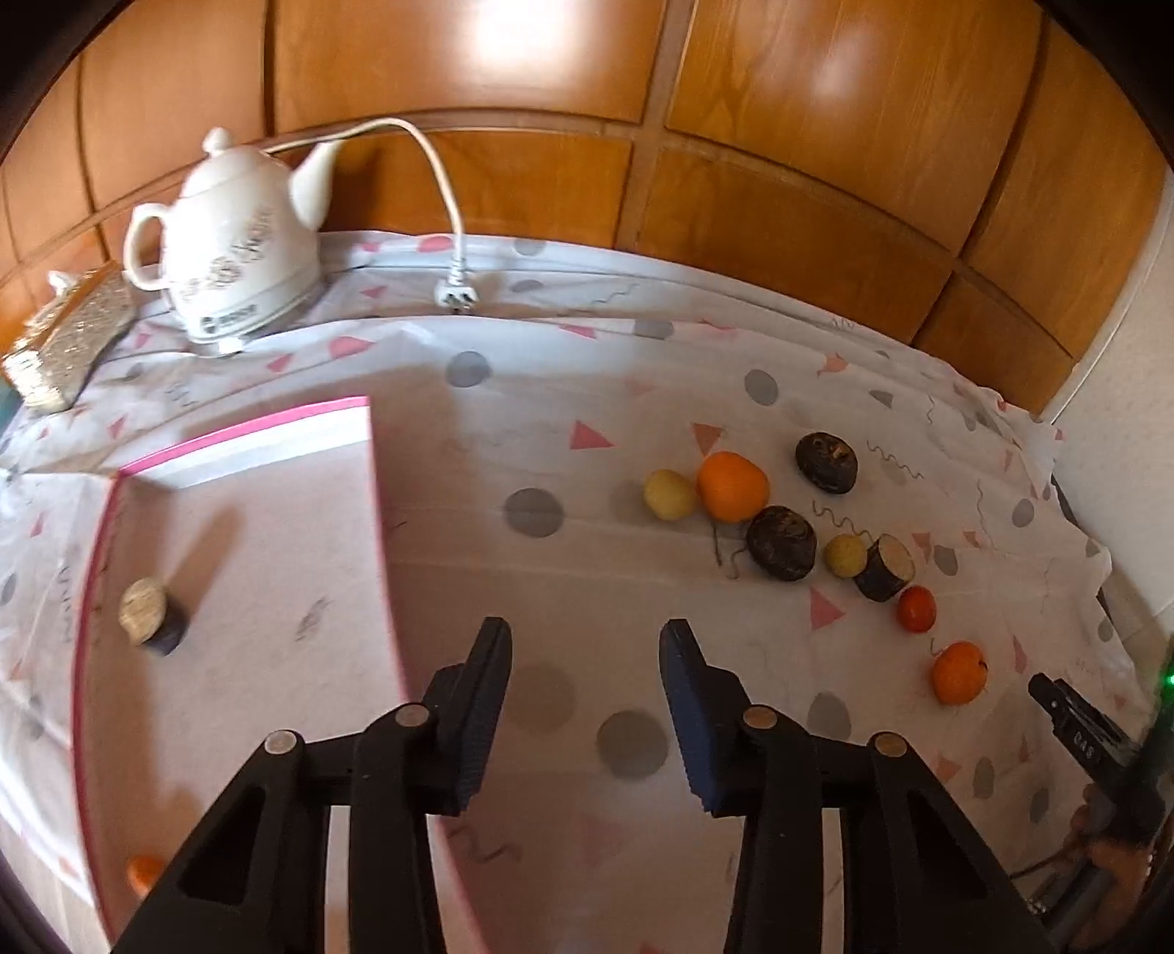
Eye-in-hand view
[request] Reading the scene right to left like a line of text, which comes first, the small yellow-brown fruit at pixel x=670, y=494 or the white kettle?
[reply] The small yellow-brown fruit
[request] If the white kettle stays put and the small yellow-brown fruit at pixel x=670, y=494 is nudged sideways toward it, is the small yellow-brown fruit at pixel x=670, y=494 nudged left or right?
[reply] Left
